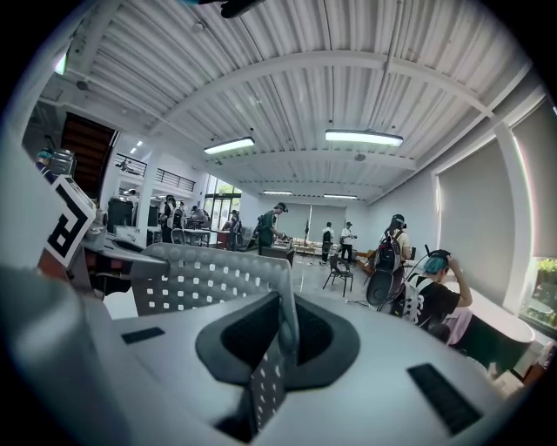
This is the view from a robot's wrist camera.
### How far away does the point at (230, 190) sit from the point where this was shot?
16.6 feet

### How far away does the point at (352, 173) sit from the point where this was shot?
10.9 feet

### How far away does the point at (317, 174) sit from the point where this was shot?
12.5 feet

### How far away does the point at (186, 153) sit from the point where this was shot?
9.2 feet

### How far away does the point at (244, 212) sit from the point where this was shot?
17.0 feet

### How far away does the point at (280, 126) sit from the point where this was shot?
6.5 feet

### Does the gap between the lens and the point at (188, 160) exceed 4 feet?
yes

